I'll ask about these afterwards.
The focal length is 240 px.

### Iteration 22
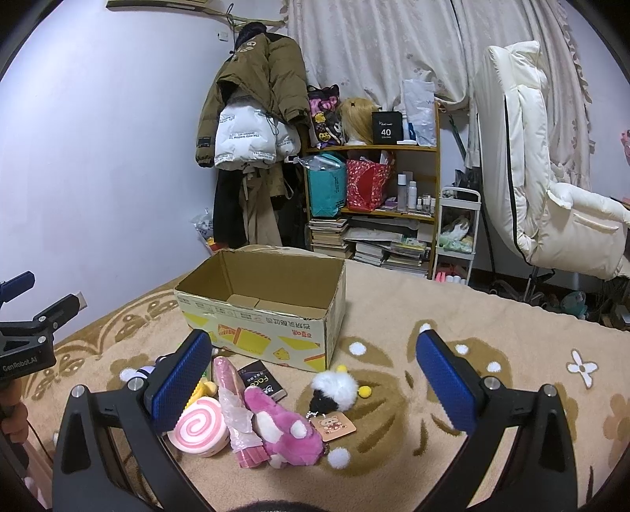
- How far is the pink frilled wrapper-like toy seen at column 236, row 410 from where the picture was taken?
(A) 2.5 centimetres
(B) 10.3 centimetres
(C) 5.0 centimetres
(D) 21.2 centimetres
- (D)

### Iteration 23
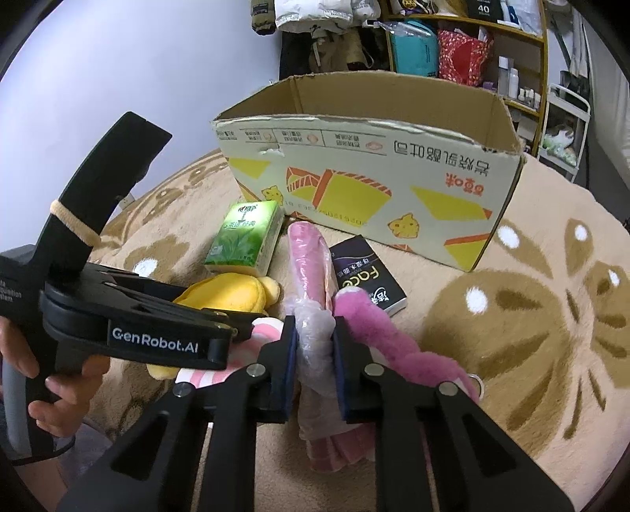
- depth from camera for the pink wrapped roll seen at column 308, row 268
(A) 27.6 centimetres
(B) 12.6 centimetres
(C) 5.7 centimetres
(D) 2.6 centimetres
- (B)
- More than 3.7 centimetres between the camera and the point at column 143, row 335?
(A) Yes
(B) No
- (A)

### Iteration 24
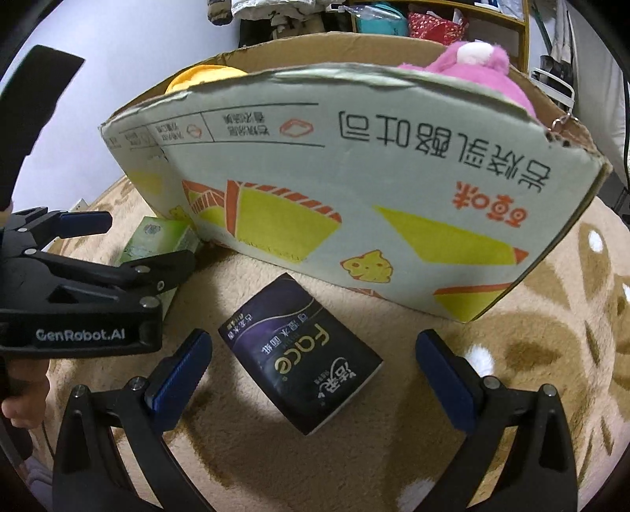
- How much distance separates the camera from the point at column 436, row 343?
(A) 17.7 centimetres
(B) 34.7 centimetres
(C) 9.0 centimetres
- (C)
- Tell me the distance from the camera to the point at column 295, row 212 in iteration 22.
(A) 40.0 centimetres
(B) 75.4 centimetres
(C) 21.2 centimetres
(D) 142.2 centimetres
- (D)
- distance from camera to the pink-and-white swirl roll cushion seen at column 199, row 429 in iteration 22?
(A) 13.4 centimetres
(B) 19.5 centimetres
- (B)

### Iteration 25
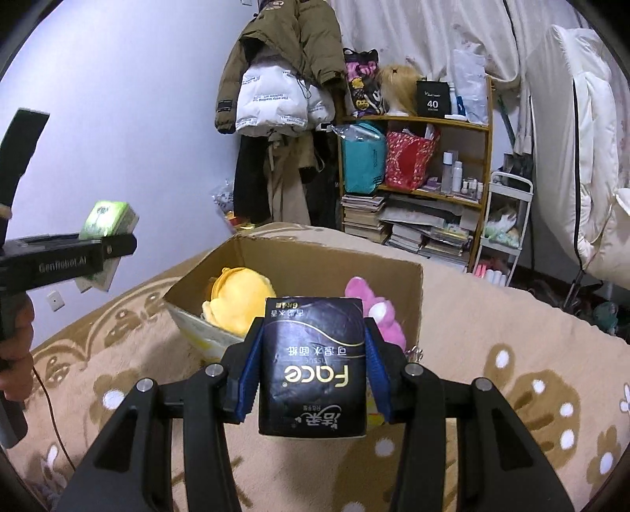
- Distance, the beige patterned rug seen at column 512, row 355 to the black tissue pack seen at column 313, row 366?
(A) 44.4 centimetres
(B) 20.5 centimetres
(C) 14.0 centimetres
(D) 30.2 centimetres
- (D)
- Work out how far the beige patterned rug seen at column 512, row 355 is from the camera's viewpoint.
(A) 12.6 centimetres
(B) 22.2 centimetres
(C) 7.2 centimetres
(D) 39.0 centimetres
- (B)
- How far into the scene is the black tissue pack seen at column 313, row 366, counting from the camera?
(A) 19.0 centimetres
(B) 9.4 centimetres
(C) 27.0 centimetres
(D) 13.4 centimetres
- (B)
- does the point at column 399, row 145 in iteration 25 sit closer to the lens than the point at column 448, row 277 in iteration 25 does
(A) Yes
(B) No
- (B)
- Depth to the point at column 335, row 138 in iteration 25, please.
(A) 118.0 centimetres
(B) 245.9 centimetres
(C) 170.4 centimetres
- (A)
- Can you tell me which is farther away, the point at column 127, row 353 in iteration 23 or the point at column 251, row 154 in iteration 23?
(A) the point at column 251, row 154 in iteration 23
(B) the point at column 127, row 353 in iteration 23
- (A)
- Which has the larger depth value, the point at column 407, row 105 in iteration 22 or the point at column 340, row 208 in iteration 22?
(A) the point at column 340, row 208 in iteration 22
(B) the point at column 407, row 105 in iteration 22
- (A)
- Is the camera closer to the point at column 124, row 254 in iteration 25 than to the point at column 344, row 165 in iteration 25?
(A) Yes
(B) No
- (A)
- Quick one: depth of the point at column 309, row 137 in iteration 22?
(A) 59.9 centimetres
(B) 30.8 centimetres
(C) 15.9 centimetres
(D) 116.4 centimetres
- (D)
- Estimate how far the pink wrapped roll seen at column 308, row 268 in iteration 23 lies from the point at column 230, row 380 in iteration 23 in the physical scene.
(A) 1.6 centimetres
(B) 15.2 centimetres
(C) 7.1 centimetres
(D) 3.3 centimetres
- (C)
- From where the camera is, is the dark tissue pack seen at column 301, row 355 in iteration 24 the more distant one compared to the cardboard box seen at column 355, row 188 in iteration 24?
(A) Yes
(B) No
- (A)
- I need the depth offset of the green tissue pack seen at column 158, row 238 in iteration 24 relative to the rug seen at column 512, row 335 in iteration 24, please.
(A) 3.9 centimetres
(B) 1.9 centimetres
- (A)
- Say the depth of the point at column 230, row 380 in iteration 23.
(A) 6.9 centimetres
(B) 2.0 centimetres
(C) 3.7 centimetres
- (A)
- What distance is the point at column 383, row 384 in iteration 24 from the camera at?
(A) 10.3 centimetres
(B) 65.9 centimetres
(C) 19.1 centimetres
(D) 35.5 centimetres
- (A)
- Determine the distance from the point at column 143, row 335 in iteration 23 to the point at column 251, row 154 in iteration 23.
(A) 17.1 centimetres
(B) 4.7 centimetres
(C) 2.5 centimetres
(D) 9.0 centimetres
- (A)
